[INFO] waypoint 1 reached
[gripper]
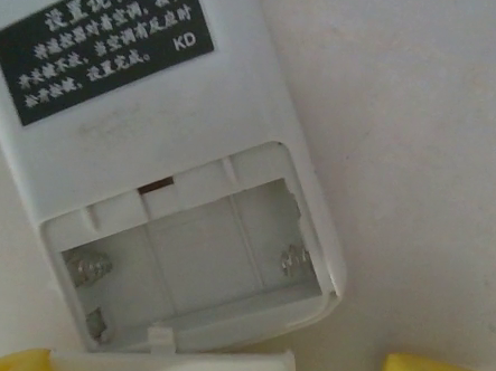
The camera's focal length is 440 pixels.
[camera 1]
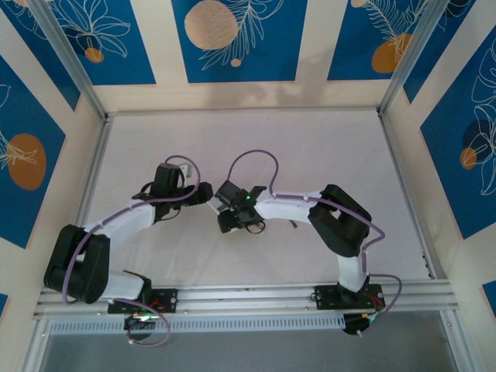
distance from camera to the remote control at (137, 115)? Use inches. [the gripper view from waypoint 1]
3.0 in
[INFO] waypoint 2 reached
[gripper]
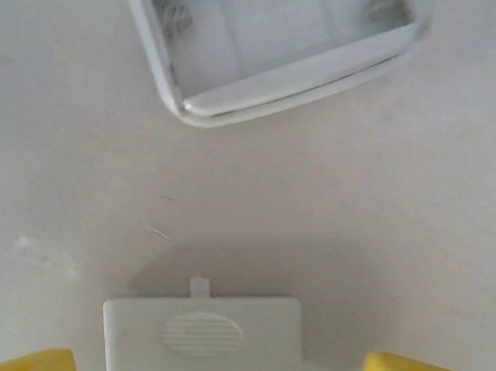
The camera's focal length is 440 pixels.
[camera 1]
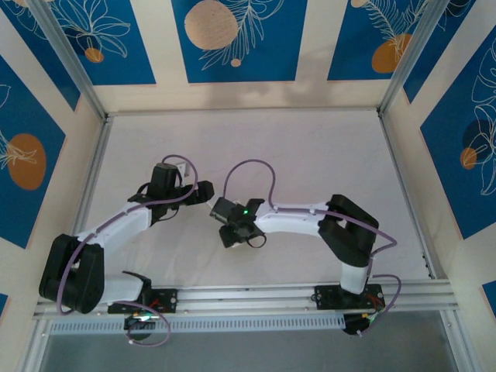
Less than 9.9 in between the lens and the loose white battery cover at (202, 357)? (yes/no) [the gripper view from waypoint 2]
yes
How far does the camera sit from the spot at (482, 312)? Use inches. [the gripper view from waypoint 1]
3.6 in
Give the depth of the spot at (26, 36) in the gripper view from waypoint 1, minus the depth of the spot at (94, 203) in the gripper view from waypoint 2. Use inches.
-1.1 in
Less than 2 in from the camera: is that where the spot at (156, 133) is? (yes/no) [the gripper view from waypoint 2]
no
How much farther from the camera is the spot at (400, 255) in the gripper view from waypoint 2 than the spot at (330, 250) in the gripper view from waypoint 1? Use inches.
1.0 in
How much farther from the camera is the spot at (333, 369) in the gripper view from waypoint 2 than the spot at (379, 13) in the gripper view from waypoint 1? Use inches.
0.8 in
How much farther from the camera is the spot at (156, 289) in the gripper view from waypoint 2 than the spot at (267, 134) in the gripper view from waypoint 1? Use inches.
1.2 in
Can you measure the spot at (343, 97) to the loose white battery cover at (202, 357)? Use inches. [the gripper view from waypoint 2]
2.7 in
